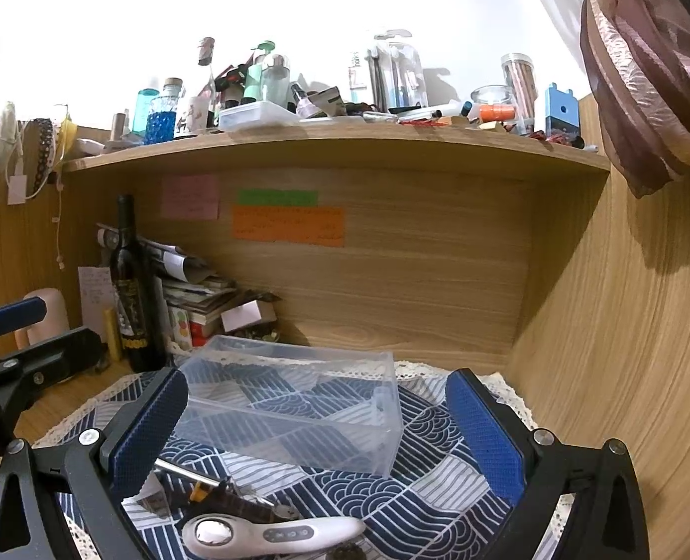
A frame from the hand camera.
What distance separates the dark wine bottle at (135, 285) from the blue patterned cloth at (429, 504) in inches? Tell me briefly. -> ~18.7 in
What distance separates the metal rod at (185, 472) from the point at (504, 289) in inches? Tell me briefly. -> ~20.3 in
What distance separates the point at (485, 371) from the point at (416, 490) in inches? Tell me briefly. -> ~12.0 in
